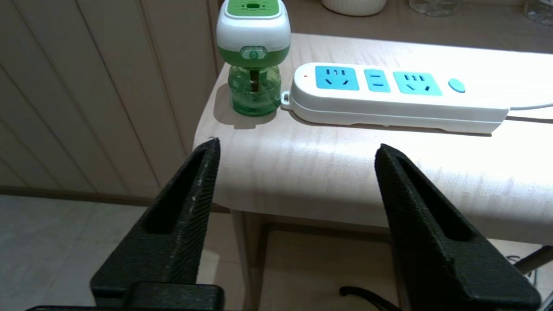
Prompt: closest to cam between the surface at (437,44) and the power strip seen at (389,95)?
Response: The power strip seen at (389,95)

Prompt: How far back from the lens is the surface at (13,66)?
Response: Approx. 68.9 cm

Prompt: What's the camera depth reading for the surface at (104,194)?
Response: Approx. 109.2 cm

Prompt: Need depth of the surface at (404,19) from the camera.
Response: Approx. 39.4 cm

